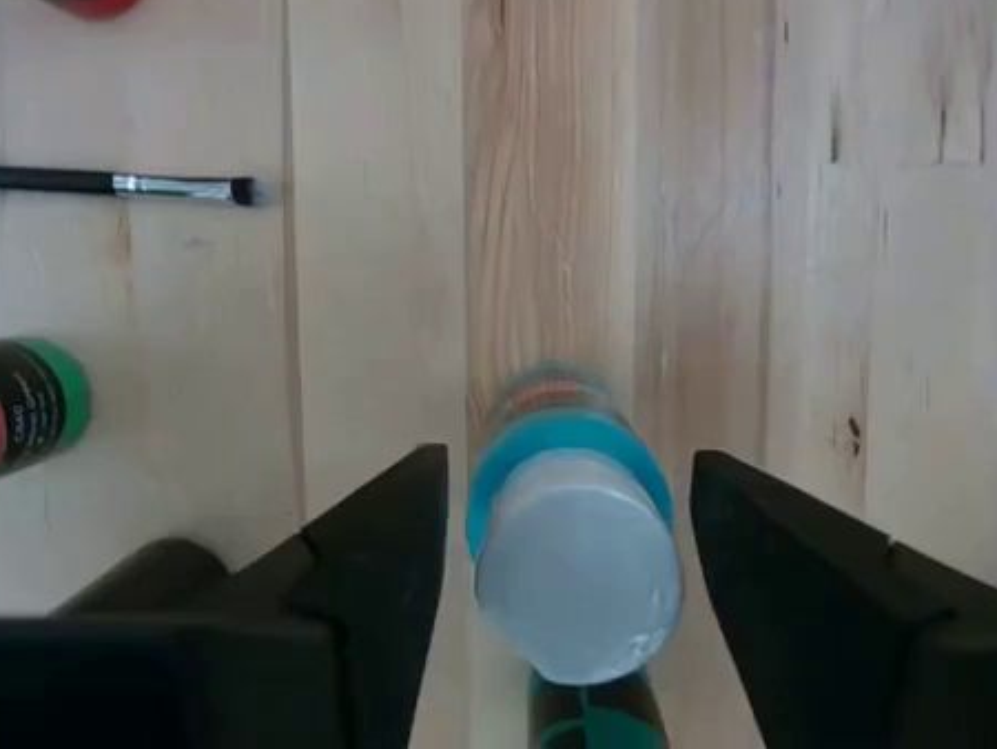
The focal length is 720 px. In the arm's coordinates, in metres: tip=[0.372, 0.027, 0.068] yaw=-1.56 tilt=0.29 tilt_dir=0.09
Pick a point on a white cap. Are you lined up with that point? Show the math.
White cap: at (570, 546)
Going straight down, the gripper lands at: (574, 475)
Gap right in the image ≈ -0.002 m
Gap up in the image ≈ -0.005 m
Image right, in the arm's axes = (cos(yaw), sin(yaw)) = (cos(-1.56), sin(-1.56)) = (0.011, -1.000)
Image up, in the arm's axes = (-sin(yaw), cos(yaw)) = (1.000, 0.011)
Move = gap right × image right + gap up × image up = -0.002 × (0.011, -1.000) + (-0.005) × (1.000, 0.011) = (-0.005, 0.002) m
Goal = tip + move = (0.372, 0.027) + (-0.005, 0.002) = (0.367, 0.029) m
Length of the move = √((-0.005)² + 0.002²) = 0.005 m
Lined up (within 0.02 m)? 0.005 < 0.02, so yes
